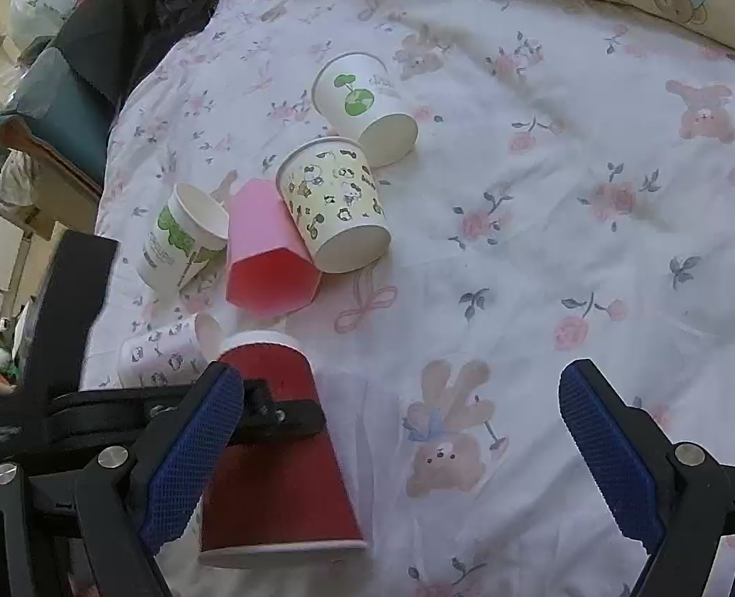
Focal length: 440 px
Straight-line distance, the spot at pixel (569,437) to the paper cups at pixel (340,200), in cm? -> Around 18.8cm, point to point.
The spot at pixel (333,569) or the spot at pixel (525,541), which one's closer? -> the spot at pixel (525,541)
Need depth of the paper cups at pixel (340,200) from the camera. Answer in cm. -> I'd estimate 26.3cm.
